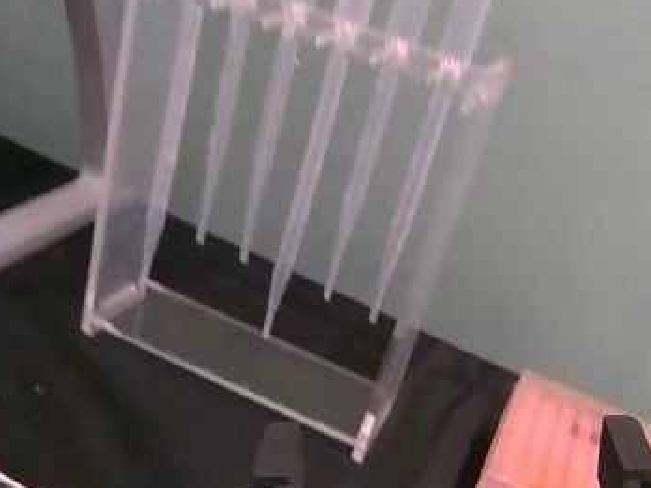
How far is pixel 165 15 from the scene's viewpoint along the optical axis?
31.8 cm

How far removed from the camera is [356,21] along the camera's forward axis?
278 mm

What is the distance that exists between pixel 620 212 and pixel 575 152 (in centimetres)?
6.8

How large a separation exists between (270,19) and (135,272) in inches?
6.65

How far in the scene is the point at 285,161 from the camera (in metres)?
0.810

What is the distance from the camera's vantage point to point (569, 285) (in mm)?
697

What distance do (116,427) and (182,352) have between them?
55mm

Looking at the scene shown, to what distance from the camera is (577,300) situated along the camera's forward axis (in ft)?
2.296

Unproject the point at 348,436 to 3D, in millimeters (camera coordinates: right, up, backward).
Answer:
(12, -91, -355)

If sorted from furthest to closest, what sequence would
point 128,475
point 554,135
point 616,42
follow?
1. point 554,135
2. point 616,42
3. point 128,475

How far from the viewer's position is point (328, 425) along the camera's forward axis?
359 mm

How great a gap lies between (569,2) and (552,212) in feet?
0.630

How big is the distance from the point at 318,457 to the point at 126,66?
19.3 centimetres

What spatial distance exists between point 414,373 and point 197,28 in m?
0.209

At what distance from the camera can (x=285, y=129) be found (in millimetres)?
801

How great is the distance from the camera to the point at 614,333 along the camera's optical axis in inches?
27.29

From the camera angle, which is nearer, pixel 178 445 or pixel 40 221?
pixel 178 445

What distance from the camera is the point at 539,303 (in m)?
0.721

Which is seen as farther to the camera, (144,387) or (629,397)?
(629,397)

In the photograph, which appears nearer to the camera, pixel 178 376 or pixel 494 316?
pixel 178 376

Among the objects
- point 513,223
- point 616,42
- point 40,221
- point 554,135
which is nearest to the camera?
point 40,221

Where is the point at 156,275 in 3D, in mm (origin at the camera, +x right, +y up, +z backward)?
(-97, -18, -439)

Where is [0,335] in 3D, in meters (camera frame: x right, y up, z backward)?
(-0.157, -0.044, -0.376)
